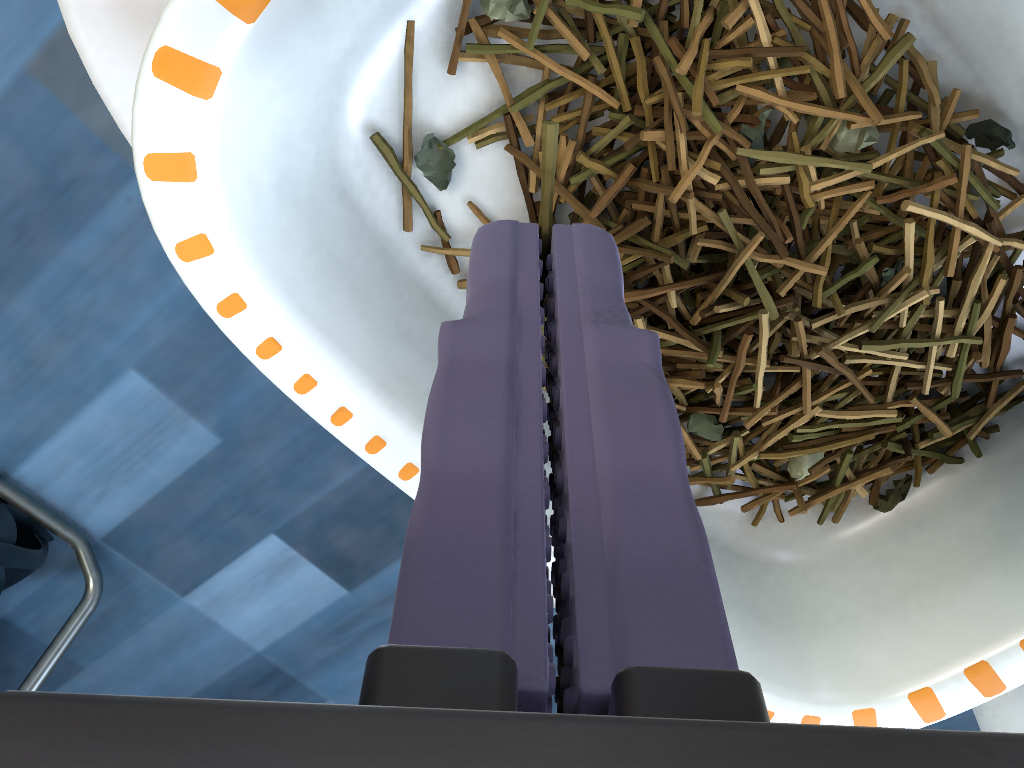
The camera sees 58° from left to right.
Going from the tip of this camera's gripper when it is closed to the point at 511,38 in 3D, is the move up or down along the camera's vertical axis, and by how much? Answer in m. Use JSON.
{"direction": "up", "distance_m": 0.058}

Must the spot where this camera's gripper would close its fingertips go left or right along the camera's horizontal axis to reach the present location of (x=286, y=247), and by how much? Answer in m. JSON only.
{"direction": "left", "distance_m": 0.056}

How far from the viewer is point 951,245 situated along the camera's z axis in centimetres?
22.9

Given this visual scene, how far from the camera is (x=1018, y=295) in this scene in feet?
0.826

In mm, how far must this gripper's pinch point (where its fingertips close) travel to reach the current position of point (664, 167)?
66

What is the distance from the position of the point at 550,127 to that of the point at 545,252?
2.2 cm

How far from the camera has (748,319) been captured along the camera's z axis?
0.235 metres

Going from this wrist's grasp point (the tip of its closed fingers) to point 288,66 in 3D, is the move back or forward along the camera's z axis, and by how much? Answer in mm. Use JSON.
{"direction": "forward", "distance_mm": 26}

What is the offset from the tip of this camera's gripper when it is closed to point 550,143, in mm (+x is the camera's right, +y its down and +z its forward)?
(1, -18, -14)

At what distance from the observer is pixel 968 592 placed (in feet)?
0.888

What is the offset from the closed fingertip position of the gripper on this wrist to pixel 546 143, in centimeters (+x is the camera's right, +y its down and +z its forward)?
(0.0, -1.8, -1.4)

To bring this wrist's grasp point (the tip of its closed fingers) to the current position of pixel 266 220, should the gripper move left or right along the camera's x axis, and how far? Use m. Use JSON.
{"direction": "left", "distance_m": 0.059}

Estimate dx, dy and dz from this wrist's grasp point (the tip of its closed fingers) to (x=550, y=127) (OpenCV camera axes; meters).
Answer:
(0.001, -0.021, -0.015)

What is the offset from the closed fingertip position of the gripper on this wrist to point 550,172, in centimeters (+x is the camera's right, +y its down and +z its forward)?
(0.1, -1.4, -1.1)

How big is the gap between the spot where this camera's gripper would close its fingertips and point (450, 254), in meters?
0.083

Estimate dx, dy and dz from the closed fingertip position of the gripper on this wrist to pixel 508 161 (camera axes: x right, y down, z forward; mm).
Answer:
(-6, -35, 70)

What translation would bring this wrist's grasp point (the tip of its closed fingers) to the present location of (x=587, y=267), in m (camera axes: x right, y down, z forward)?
(0.006, 0.003, -0.021)

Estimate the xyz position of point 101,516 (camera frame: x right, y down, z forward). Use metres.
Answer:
(-0.402, 0.130, 0.909)
